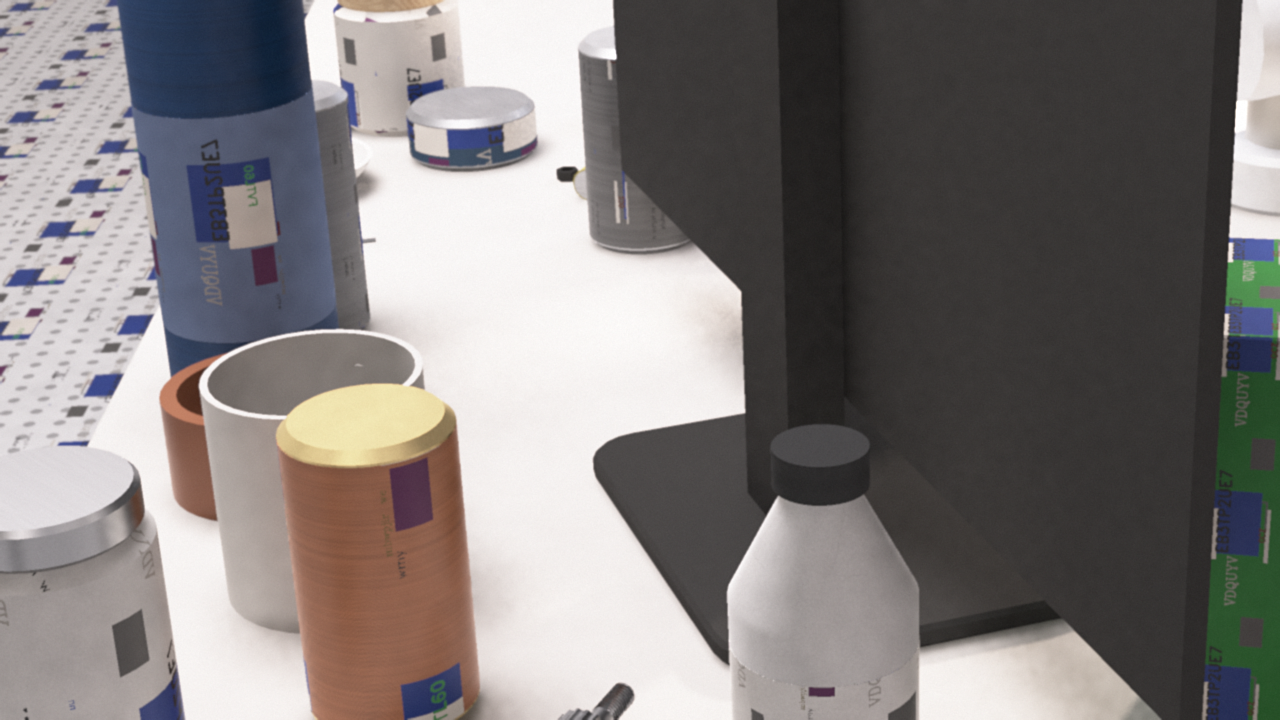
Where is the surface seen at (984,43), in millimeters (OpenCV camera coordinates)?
(115, -105, 757)

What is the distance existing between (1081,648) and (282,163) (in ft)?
1.484

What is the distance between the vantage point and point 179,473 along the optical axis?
3.402 feet

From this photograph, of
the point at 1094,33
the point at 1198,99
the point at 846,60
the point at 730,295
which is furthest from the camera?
the point at 730,295

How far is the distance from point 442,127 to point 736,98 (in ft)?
1.819

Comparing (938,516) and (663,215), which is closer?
(938,516)

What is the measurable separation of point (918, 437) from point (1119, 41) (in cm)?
24.2

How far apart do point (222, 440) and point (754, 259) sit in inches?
9.05

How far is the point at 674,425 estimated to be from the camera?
1.078 metres

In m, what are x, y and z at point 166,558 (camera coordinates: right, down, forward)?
(-0.208, 0.087, 1.001)

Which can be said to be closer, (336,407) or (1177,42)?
(1177,42)

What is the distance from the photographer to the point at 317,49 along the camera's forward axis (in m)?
1.771

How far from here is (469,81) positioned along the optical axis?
65.69 inches

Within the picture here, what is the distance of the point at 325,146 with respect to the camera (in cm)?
117.5

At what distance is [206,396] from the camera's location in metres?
0.919

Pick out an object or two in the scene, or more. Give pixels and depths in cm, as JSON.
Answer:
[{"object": "bottle", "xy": [823, 594], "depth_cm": 68.4}, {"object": "bolt", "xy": [606, 706], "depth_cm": 84.1}]

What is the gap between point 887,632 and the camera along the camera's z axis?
688 millimetres

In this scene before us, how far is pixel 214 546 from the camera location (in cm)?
100.9
